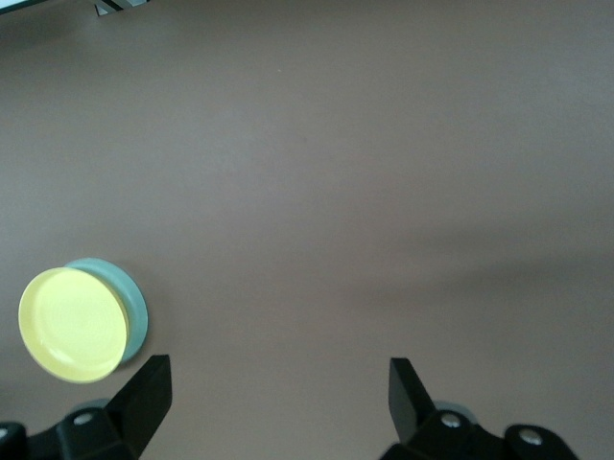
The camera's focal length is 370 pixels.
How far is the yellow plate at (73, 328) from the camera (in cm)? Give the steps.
True size ≈ 18.0 cm
Edges: (20, 304), (125, 346)
Size in pixels = √((125 − 20)² + (346 − 304)²) = 113 px
Distance = focal length × true size ÷ size in pixels = 370 × 18.0 ÷ 113 = 58.9 cm
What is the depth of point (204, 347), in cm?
58.9
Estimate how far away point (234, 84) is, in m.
0.527
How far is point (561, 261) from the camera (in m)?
0.489
